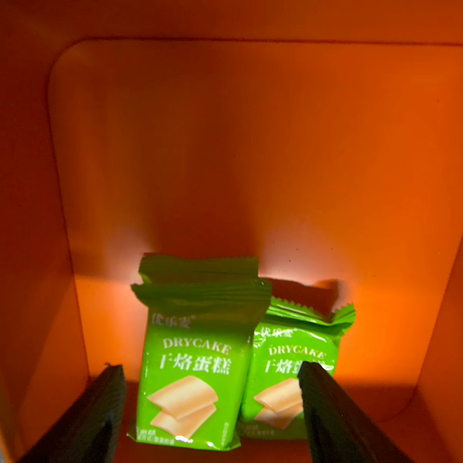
(1) I need the distance from the fingertips to the shallow orange plastic tray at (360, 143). (Unit: millimeters) A rough figure will do. Answer in JSON.
Solution: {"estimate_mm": 107}
(2) The green packet at (296, 336) sits on which side of the fingers, left or right? Answer in JSON.
Solution: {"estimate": "right"}
(3) Give the along-axis distance from the fingertip plane to the green packet at (296, 336). (Unit: millimeters) A rough figure will do. Answer in JSON.
Solution: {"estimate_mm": 25}
